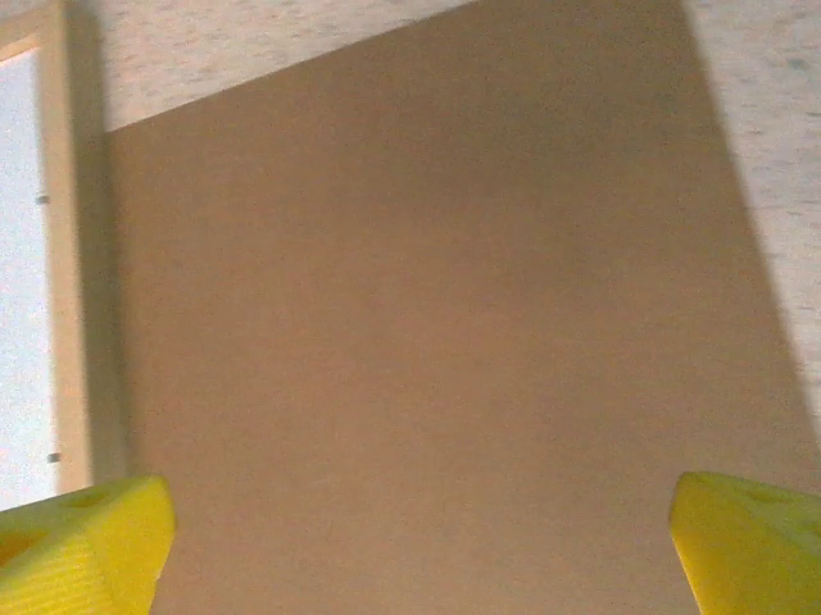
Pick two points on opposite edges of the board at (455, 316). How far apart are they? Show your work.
Real size ≈ 30.3 cm
Endpoints: (126, 340), (774, 294)
Size in pixels = √((774 − 126)² + (340 − 294)²) = 650 px
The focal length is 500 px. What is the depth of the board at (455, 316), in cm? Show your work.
Distance = focal length × real size ÷ size in pixels = 500 × 30.3 ÷ 650 = 23.3 cm
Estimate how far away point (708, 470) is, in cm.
18.9
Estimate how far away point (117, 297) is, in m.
0.27
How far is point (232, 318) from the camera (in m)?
0.25
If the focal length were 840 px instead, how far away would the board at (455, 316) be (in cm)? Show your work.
Distance = focal length × real size ÷ size in pixels = 840 × 30.3 ÷ 650 = 39.2 cm
